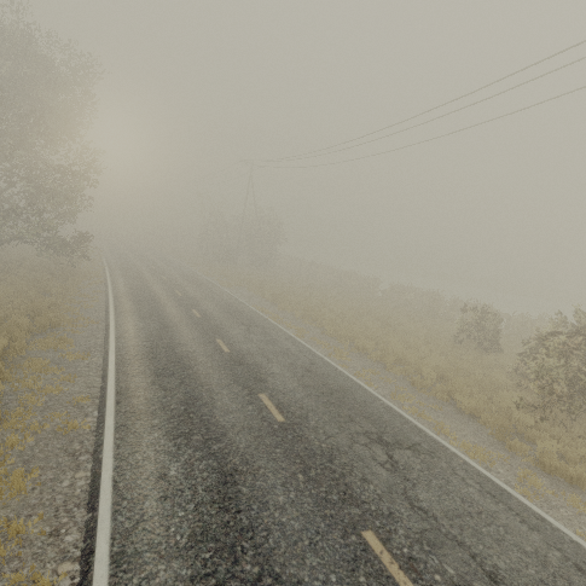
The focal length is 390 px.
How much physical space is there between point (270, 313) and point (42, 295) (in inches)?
427

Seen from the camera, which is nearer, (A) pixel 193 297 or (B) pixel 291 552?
(B) pixel 291 552

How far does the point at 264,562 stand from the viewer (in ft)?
17.0

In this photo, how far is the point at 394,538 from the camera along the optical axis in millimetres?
5849

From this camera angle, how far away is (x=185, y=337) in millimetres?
14596

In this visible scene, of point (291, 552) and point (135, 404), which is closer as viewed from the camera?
point (291, 552)

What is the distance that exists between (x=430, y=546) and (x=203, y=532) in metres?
3.38

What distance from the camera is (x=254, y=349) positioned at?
46.4ft

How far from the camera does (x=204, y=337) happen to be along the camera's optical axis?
48.7 ft

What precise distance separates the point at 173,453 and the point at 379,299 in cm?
2609

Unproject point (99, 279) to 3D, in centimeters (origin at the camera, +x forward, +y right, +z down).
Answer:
(2493, -1233, -82)

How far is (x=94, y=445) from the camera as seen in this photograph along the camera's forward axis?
303 inches

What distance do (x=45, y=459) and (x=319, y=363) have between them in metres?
8.63

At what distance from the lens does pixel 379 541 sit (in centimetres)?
574

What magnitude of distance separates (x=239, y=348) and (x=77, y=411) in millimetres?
5947

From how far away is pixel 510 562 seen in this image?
18.6 ft

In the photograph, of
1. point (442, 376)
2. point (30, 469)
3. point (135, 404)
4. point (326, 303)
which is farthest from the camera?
point (326, 303)

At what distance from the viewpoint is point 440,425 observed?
34.3 ft

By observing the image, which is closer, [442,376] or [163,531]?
[163,531]

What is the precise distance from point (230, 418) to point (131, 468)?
246 centimetres

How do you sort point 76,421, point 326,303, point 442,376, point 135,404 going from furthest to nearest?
point 326,303 → point 442,376 → point 135,404 → point 76,421

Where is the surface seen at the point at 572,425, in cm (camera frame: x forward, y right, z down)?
(1156, 845, 404)
